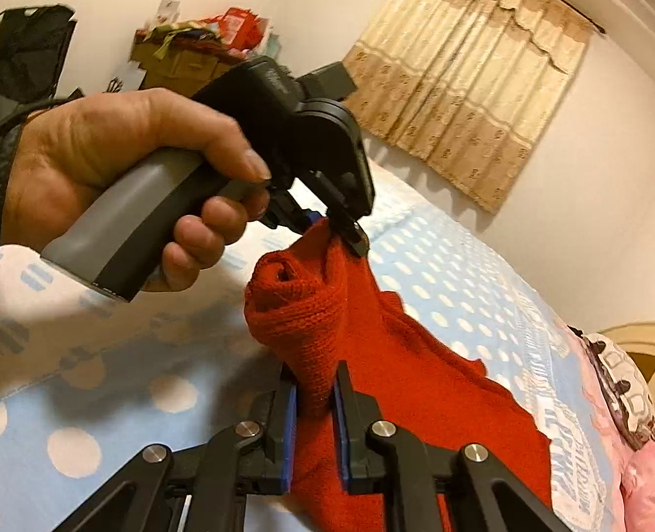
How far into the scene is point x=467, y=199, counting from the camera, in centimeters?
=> 186.6 cm
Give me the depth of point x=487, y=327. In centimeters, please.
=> 43.0 cm
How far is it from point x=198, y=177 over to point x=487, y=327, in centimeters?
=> 45.8 cm
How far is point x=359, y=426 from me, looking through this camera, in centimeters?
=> 7.9 cm
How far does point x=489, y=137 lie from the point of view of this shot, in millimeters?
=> 1649 mm
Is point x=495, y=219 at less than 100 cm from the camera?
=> no
